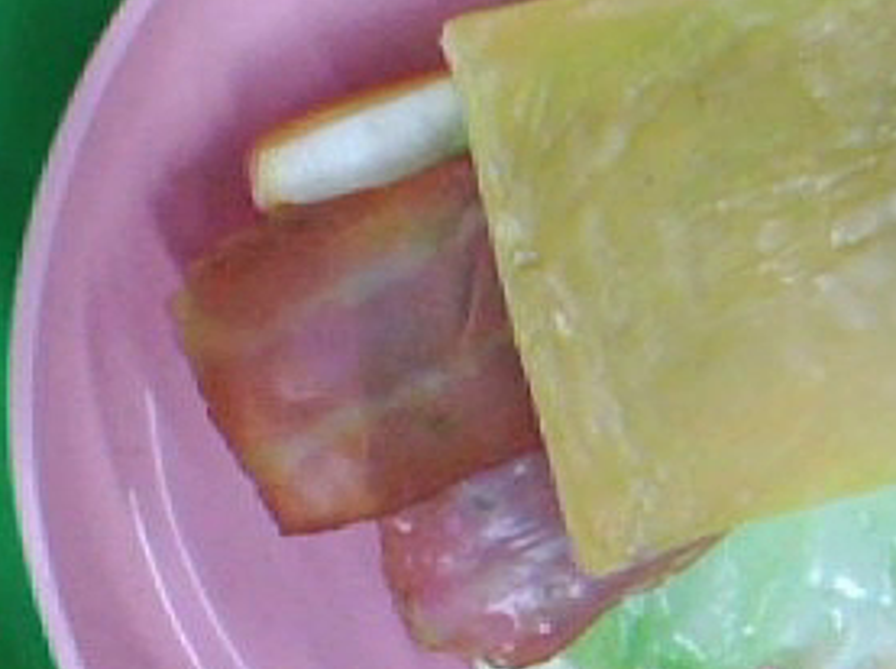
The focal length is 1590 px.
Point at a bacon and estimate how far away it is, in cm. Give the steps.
Position in the image: (486, 580)
Endpoints: (498, 466), (578, 633)
Span in the image = sqrt((578 - 498)^2 + (633 - 466)^2) = 185 px
True span ≈ 2.7 cm
Distance from the camera = focal length * true span / span in the image = 1590 * 2.7 / 185 = 23.2 cm
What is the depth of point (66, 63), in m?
0.248
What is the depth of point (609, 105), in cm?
21.9
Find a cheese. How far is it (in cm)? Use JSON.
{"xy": [803, 169], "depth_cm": 22.0}
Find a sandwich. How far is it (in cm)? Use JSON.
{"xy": [716, 328], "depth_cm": 22.1}
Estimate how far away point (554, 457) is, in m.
0.224
